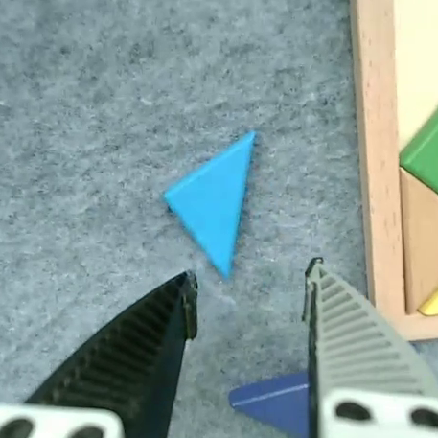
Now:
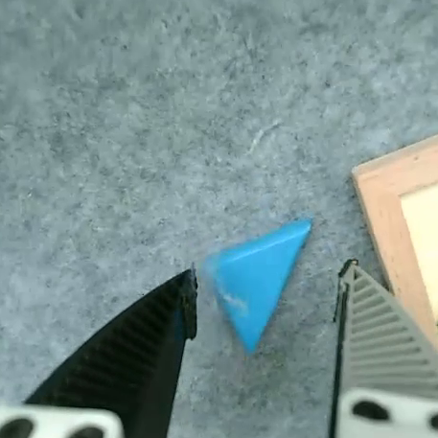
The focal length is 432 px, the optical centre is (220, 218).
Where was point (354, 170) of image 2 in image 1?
out of view
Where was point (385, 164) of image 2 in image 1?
out of view
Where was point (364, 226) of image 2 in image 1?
[351, 23]
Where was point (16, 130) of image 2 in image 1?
out of view
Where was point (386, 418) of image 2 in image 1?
on the gripper
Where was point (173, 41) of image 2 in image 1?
out of view
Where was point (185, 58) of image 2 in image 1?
out of view
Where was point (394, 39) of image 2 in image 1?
out of view
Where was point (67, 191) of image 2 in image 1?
out of view
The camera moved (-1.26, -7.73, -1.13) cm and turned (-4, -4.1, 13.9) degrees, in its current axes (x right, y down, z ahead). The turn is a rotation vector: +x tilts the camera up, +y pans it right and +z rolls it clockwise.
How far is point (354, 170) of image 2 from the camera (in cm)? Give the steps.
Match in image 1: out of view, so can't triangulate
Depth ≈ 12.4 cm
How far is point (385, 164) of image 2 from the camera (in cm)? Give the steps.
Match in image 1: out of view, so can't triangulate
Depth ≈ 11.7 cm
